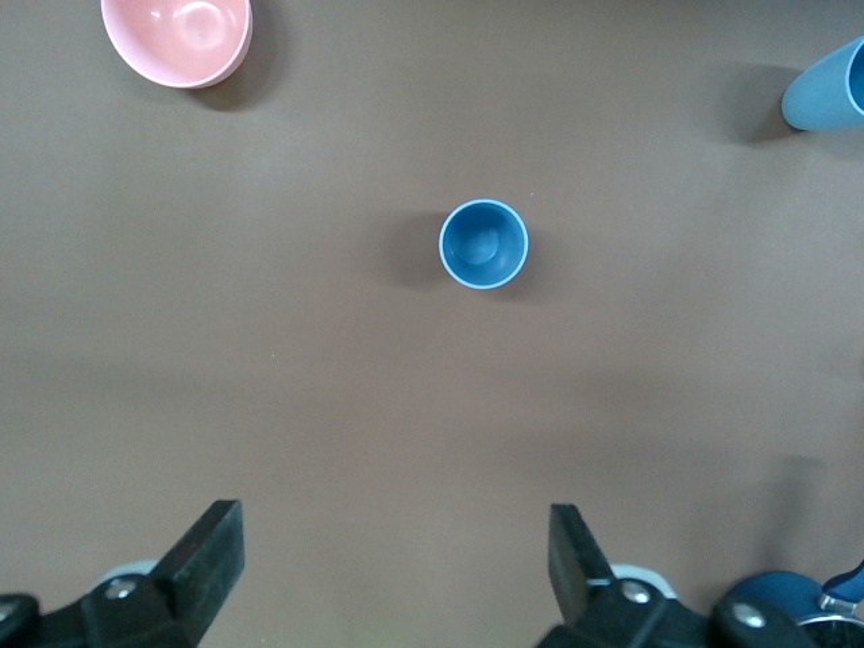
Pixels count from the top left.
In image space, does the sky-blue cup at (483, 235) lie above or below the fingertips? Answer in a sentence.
In the picture, the sky-blue cup at (483, 235) is above the fingertips.

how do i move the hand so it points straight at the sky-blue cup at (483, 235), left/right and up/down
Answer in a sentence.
Before approaching the sky-blue cup at (483, 235), the arm must first move 0.066 meters right and 0.110 meters up.

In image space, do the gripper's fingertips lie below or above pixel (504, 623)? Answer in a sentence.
The gripper's fingertips appear above pixel (504, 623) in the picture.

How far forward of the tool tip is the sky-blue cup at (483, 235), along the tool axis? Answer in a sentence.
In the gripper's forward direction, the gap from the tips to the sky-blue cup at (483, 235) measures 0.410 meters.

